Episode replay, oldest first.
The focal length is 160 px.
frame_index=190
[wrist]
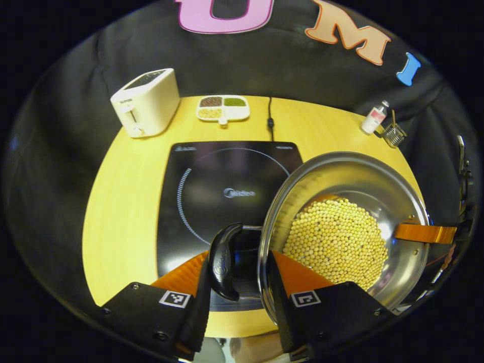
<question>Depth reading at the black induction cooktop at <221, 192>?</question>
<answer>267 millimetres</answer>
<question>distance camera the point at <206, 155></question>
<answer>304 millimetres</answer>
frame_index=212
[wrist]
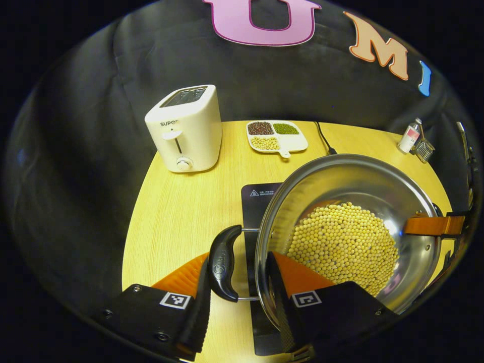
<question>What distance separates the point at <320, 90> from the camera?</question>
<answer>382 millimetres</answer>
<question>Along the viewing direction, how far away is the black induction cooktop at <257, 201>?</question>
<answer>245 millimetres</answer>
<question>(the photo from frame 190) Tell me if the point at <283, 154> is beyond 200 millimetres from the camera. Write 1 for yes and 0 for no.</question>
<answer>1</answer>
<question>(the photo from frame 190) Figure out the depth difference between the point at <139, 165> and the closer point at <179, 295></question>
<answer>259 millimetres</answer>
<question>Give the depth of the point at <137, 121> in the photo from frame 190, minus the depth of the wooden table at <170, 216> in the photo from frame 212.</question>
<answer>50 millimetres</answer>
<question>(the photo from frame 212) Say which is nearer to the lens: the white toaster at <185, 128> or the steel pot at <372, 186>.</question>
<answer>the steel pot</answer>
